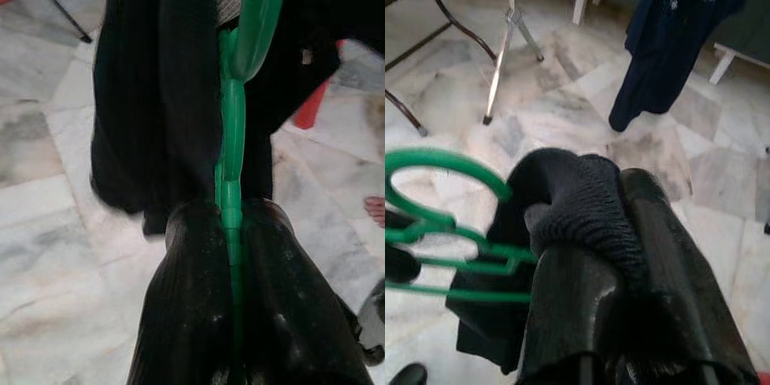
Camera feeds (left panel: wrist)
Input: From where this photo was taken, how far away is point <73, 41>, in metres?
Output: 1.145 m
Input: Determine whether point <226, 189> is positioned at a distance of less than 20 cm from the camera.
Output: yes
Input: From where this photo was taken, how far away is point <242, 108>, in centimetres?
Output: 8.6 cm
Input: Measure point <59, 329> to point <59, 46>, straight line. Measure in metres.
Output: 0.915 m
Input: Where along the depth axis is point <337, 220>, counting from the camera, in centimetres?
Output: 88.9 cm
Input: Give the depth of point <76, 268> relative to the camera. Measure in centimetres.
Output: 84.0 cm
